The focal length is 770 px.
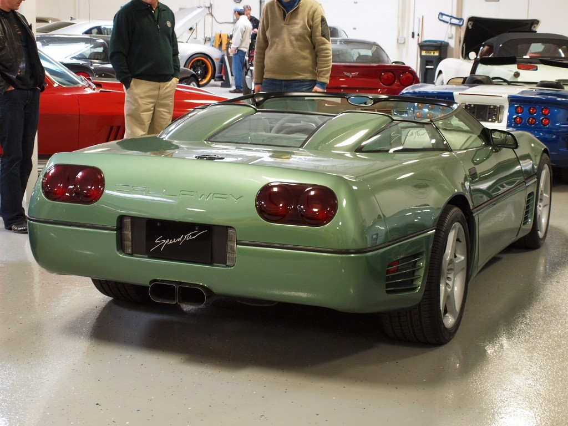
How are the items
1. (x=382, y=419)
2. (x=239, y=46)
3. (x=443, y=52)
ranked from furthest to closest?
(x=443, y=52)
(x=239, y=46)
(x=382, y=419)

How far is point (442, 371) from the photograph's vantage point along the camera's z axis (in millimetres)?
2744

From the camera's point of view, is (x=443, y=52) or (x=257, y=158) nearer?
(x=257, y=158)

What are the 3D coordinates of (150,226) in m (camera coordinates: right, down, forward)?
(-0.47, 0.05, 2.69)

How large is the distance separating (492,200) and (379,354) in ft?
3.26

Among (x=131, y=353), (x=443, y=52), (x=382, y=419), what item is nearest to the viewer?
(x=382, y=419)

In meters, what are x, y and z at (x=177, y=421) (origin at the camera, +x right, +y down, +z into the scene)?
(-0.32, 0.63, 2.31)

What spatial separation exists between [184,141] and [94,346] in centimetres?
90

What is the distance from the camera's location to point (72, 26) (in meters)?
13.2

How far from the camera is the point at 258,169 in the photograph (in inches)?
102

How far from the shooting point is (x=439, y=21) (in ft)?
63.1

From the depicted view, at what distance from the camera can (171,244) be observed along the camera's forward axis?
2676 mm

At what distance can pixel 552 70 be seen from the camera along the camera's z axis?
811 cm

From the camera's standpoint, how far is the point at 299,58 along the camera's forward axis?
567 centimetres

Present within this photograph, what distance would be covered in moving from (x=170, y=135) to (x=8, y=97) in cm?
180

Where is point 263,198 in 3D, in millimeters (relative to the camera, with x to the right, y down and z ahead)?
(-68, -46, 2527)

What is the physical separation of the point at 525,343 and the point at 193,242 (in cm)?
140

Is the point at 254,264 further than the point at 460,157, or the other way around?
the point at 460,157

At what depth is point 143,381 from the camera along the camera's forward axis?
2.60m

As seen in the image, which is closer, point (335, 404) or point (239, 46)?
point (335, 404)

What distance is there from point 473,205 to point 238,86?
486 inches

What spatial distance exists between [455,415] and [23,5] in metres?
4.42

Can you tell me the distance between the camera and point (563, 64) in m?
8.11
